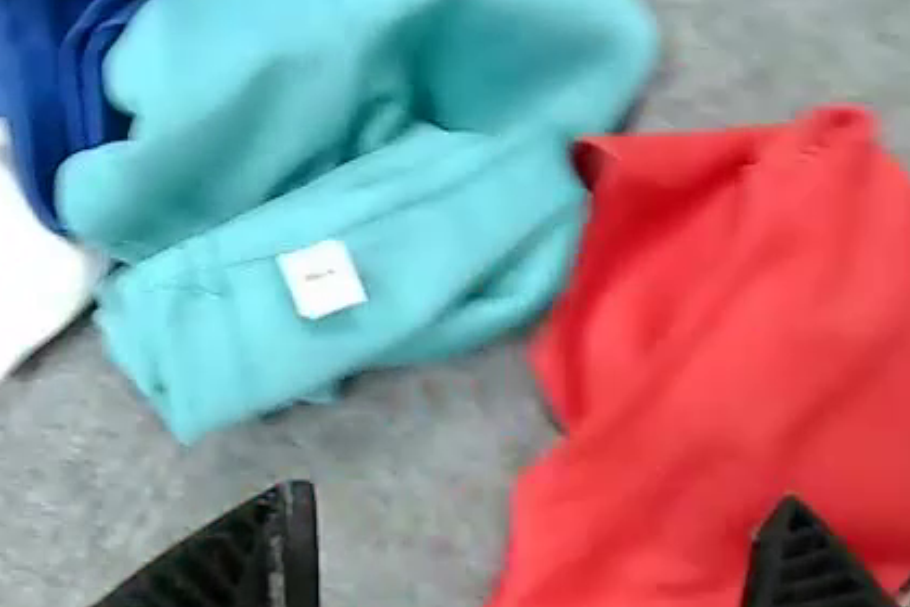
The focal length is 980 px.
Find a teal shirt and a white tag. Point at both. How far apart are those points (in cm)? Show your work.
Teal shirt: pixel (375, 81), depth ~ 26.8 cm
White tag: pixel (319, 274), depth ~ 25.8 cm
Offset across the image ~ 5.5 cm
Depth offset = 26.8 - 25.8 = 1.0 cm
Distance = sqrt(offset across the image**2 + depth offset**2) = sqrt(5.5**2 + 1.0**2) = 5.6 cm
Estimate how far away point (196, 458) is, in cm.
28.5
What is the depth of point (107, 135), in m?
0.28
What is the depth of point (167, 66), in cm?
25.2
